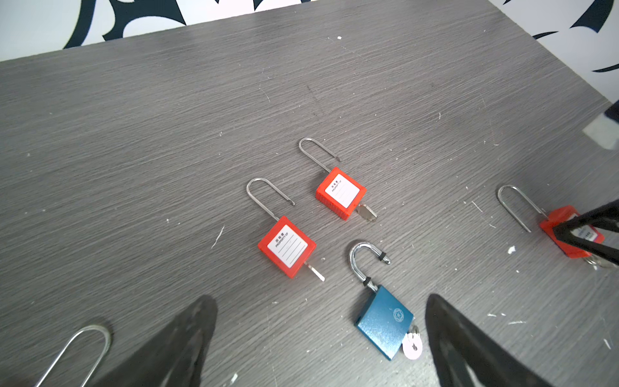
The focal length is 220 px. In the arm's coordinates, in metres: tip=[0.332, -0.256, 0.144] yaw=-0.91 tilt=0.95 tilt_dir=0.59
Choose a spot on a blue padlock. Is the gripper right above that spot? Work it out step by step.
Blue padlock: pixel (385, 319)
Going straight down, the gripper lands at: (302, 307)
Offset right in the picture ≈ 0.077 m
Offset up in the picture ≈ -0.010 m
Picture right, in the arm's axes = (cos(yaw), sin(yaw)) = (cos(-0.91), sin(-0.91)) = (0.614, -0.790)
Picture up, in the arm's axes = (-sin(yaw), cos(yaw)) = (0.790, 0.614)
Move = offset right × picture right + offset up × picture up = 0.077 × (0.614, -0.790) + (-0.010) × (0.790, 0.614) = (0.039, -0.067) m
Target = tip + move = (0.332, -0.256) + (0.039, -0.067) = (0.371, -0.323) m
Length of the move = √(0.039² + (-0.067)²) = 0.078 m
Lined up (within 0.02 m)? 0.078 ≥ 0.02, so no
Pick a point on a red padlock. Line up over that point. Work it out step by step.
Red padlock: pixel (340, 192)
Going straight down, the gripper lands at: (302, 307)
Offset right in the picture ≈ 0.039 m
Offset up in the picture ≈ 0.105 m
Picture right, in the arm's axes = (cos(yaw), sin(yaw)) = (cos(-0.91), sin(-0.91)) = (0.614, -0.790)
Picture up, in the arm's axes = (-sin(yaw), cos(yaw)) = (0.790, 0.614)
Move = offset right × picture right + offset up × picture up = 0.039 × (0.614, -0.790) + 0.105 × (0.790, 0.614) = (0.107, 0.034) m
Target = tip + move = (0.332, -0.256) + (0.107, 0.034) = (0.439, -0.222) m
Length of the move = √(0.107² + 0.034²) = 0.112 m
Lined up before moving (within 0.02 m)? 0.112 ≥ 0.02, so no
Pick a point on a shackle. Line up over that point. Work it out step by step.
Shackle: pixel (364, 245)
Going straight down, the gripper lands at: (302, 307)
Offset right in the picture ≈ 0.066 m
Offset up in the picture ≈ 0.055 m
Picture right, in the arm's axes = (cos(yaw), sin(yaw)) = (cos(-0.91), sin(-0.91)) = (0.614, -0.790)
Picture up, in the arm's axes = (-sin(yaw), cos(yaw)) = (0.790, 0.614)
Move = offset right × picture right + offset up × picture up = 0.066 × (0.614, -0.790) + 0.055 × (0.790, 0.614) = (0.084, -0.018) m
Target = tip + move = (0.332, -0.256) + (0.084, -0.018) = (0.416, -0.274) m
Length of the move = √(0.084² + (-0.018)²) = 0.086 m
Lined up before moving (within 0.02 m)? 0.086 ≥ 0.02, so no
